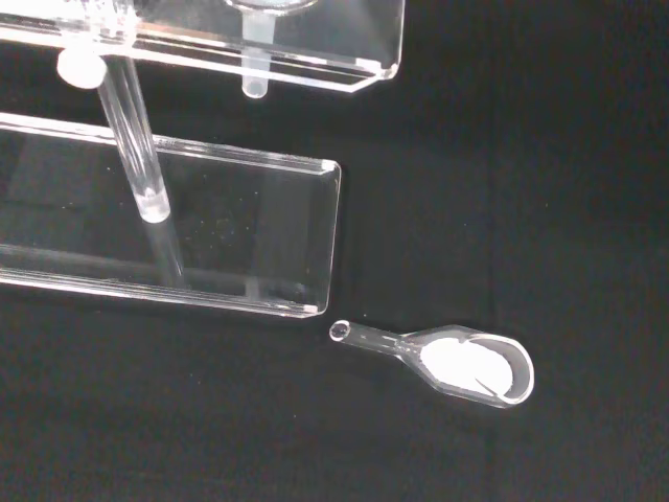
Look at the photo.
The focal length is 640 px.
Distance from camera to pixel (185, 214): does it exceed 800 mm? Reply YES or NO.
NO
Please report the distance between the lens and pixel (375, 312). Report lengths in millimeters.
350 mm
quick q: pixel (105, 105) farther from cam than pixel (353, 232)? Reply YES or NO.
NO
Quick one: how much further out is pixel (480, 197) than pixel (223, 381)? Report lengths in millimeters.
66 mm
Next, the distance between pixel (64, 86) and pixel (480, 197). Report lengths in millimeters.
258 mm
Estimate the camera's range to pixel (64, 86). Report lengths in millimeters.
384 mm
